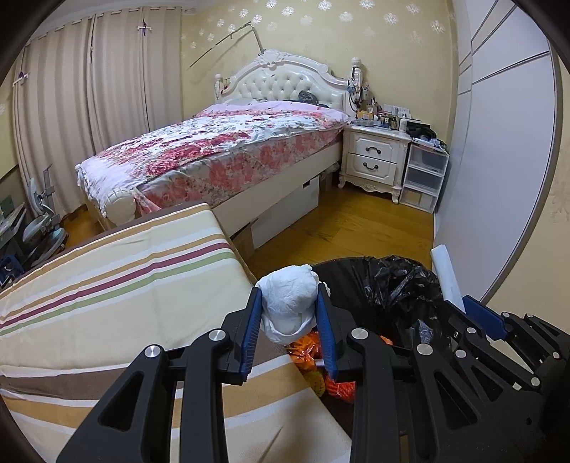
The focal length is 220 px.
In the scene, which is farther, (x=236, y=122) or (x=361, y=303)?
(x=236, y=122)

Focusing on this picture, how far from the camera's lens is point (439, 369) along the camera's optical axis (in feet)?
0.16

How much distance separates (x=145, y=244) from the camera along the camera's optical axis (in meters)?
0.26

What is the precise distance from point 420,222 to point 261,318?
65.46 inches

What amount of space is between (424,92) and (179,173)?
1992 mm

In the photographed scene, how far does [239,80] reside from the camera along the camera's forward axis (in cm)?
208.1

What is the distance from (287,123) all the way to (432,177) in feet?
3.85

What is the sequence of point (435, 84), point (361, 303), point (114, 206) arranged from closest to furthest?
1. point (361, 303)
2. point (114, 206)
3. point (435, 84)

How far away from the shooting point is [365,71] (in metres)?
1.47

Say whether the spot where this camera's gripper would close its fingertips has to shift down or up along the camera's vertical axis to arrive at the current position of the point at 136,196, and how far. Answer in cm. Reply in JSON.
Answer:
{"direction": "up", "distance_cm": 15.1}

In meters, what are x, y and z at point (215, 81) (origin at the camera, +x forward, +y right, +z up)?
(2.253, -0.972, 2.128)

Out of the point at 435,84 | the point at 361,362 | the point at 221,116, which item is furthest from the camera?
the point at 221,116

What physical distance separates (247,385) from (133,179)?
627 mm

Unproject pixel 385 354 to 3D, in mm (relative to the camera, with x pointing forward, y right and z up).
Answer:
(62, 34, -40)

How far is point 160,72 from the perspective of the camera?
1915 mm

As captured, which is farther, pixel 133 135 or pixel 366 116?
pixel 133 135

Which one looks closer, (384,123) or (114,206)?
(114,206)

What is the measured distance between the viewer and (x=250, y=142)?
0.83 metres

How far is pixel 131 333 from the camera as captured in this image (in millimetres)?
152

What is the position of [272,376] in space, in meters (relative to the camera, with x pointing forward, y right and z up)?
(0.133, -0.011, -0.098)

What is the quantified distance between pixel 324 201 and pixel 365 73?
1319mm

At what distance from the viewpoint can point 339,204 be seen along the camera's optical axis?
5.261ft

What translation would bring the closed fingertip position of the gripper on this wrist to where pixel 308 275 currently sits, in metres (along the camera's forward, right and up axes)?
(-0.015, 0.011, 0.015)

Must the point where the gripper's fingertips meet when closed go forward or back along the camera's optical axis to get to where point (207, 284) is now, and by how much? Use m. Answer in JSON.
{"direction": "forward", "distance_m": 0.072}

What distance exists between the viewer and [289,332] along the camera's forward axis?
0.352ft

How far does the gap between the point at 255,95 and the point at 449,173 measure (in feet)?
6.93

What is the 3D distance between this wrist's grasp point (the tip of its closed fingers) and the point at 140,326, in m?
0.15
